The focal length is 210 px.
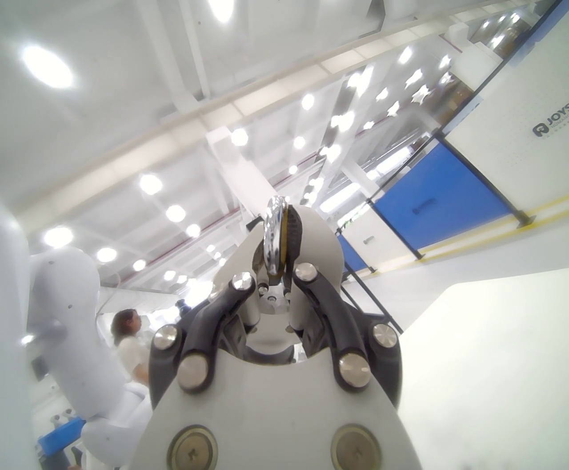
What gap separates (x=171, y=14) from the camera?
7.165 ft

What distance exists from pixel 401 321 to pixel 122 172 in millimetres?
3728

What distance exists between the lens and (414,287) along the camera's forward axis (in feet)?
8.187

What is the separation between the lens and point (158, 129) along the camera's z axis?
2919 millimetres

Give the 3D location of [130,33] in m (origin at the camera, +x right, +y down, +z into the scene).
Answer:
(-1.615, -2.061, 2.095)

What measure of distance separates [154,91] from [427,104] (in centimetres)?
624.4

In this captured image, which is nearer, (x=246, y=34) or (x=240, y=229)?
(x=246, y=34)

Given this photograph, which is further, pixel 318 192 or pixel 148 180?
pixel 318 192

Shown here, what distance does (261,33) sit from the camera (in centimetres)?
281.4

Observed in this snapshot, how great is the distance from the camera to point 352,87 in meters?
4.374

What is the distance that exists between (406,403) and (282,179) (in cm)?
555.8

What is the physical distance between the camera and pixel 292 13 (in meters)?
2.792

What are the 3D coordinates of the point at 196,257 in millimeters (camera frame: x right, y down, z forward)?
(-2516, 917, 6260)

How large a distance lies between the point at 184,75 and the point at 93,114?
1.254 m

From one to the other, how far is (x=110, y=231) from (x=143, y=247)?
989 millimetres

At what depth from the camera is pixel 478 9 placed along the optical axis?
13.174 ft

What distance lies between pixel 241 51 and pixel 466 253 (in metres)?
3.771

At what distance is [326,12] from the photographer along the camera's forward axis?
301.7 cm

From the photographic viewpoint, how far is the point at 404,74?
181.80 inches

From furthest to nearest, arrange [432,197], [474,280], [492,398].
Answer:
1. [432,197]
2. [474,280]
3. [492,398]

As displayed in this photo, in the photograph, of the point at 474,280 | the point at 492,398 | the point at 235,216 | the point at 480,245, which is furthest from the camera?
the point at 235,216

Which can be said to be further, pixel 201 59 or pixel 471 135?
pixel 201 59

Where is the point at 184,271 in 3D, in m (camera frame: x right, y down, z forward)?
(-2.944, 1.376, 6.433)
